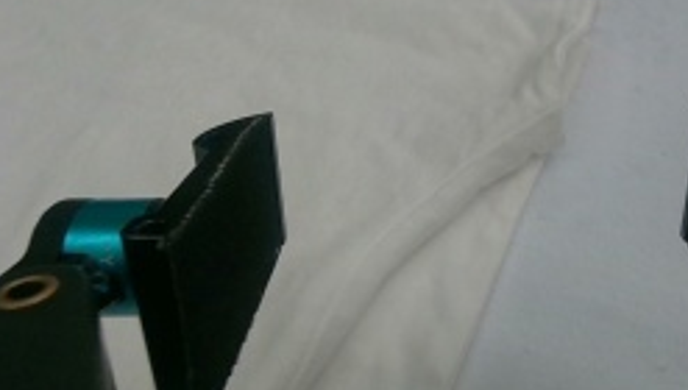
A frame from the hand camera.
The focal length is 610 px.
Which has the larger depth value, the bare mat at 639,240 or point 433,115?
(1) point 433,115 (2) the bare mat at 639,240
1
Tell me the distance from the camera to point 29,62.
(1) 47.7 centimetres (2) 29.5 centimetres
2
Which has the lower depth value, point 488,313 or point 4,23?
(1) point 488,313 (2) point 4,23
1
How far away from the viewer does point 316,20 sit?
(1) 28.0 centimetres (2) 60.0 centimetres
1
Length of the straight line joining point 536,324 and the bare mat at 639,240?
(1) 2.4 centimetres (2) 4.4 centimetres
2
In terms of distance from the camera, by what margin does point 536,324 exceed point 157,282?
(1) 8.7 centimetres (2) 18.2 centimetres (3) 37.9 centimetres
1
